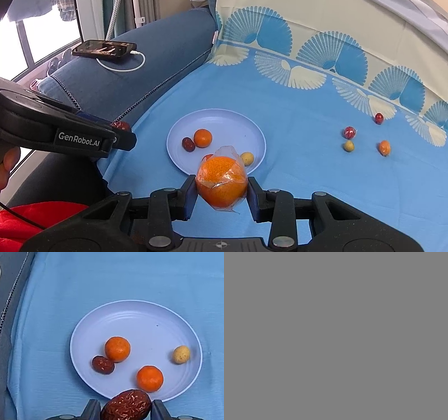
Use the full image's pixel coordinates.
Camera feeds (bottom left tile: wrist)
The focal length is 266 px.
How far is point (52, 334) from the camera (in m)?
0.419
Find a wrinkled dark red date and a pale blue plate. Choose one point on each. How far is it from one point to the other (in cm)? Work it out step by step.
Wrinkled dark red date: pixel (125, 410), depth ~ 13.7 cm
Pale blue plate: pixel (134, 324), depth ~ 44.7 cm
Difference across the image ~ 6.5 cm
Depth difference = 44.7 - 13.7 = 31.0 cm
Total distance = sqrt(difference across the image**2 + depth difference**2) = sqrt(6.5**2 + 31.0**2) = 31.7 cm
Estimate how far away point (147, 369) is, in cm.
36.5
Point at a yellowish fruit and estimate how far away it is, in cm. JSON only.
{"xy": [181, 354], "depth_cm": 39.2}
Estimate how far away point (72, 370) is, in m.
0.381
